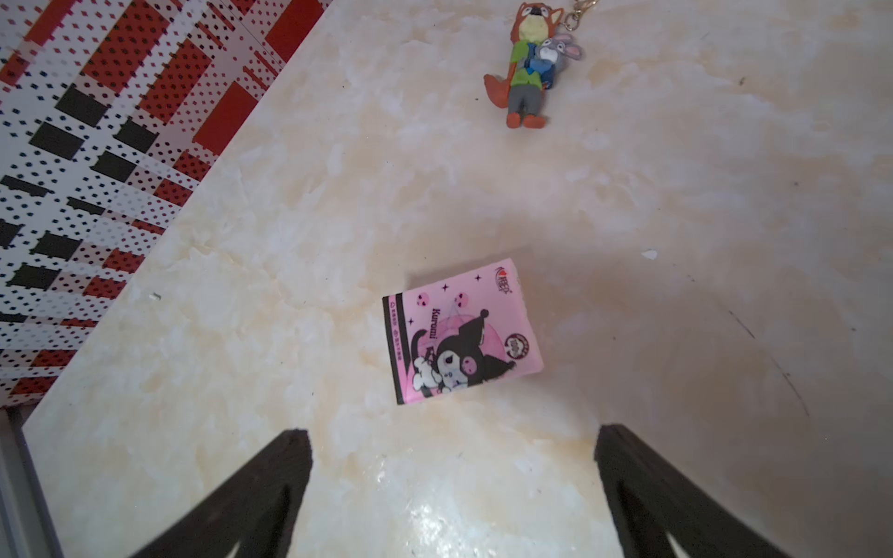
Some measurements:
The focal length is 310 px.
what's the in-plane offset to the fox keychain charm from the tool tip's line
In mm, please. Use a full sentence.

Getting the TCP in line with the fox keychain charm takes 58 mm right and 119 mm up.

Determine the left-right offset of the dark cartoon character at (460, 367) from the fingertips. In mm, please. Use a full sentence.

The side-to-side move that centers the gripper on the dark cartoon character at (460, 367) is 5 mm right.

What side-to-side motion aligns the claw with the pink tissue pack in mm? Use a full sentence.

To be in line with the pink tissue pack, the fingertips should slide 4 mm right.

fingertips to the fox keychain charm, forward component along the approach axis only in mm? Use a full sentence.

To be level with the fox keychain charm, the gripper must still advance 170 mm.

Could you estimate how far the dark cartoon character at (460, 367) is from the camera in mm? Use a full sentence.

From where the picture was taken, the dark cartoon character at (460, 367) is about 150 mm away.

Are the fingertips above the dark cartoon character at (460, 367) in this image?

No.

